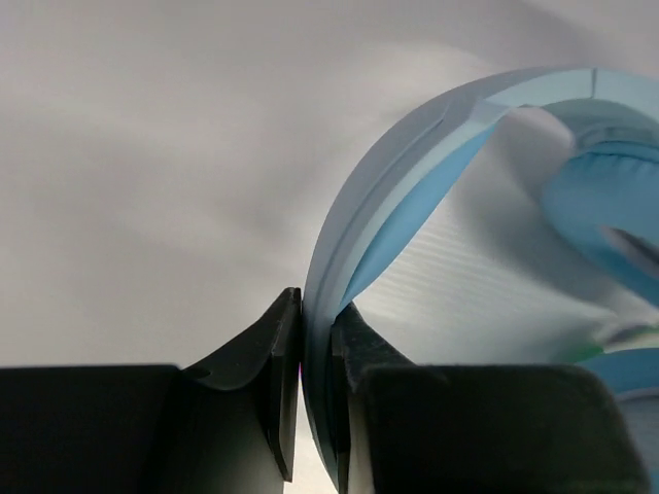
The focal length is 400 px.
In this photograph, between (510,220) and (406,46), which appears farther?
(510,220)

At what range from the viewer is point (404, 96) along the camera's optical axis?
0.19m

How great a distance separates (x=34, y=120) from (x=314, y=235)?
13.4 centimetres

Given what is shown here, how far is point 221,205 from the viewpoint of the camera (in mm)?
189

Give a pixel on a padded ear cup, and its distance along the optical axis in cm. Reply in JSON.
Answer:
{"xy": [608, 216], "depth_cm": 14.9}

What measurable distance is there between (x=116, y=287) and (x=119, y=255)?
0.052 feet

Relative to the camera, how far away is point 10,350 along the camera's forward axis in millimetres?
194

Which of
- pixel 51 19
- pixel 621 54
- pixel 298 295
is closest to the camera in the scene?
pixel 298 295

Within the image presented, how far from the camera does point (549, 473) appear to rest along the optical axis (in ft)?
0.10

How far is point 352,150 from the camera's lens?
0.622 ft

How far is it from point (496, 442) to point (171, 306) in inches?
7.48

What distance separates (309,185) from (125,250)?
9.2 centimetres

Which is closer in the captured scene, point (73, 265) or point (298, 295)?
point (298, 295)

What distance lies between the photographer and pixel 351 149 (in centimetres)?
19.0

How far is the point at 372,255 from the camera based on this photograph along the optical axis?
0.385 feet

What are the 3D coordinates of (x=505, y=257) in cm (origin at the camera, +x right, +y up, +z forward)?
(8.9, -0.3, 20.7)

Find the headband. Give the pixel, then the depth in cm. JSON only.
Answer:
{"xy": [412, 154], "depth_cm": 11.1}

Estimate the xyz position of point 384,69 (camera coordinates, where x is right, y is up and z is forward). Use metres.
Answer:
(0.024, 0.084, 0.184)

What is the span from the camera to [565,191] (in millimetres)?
162
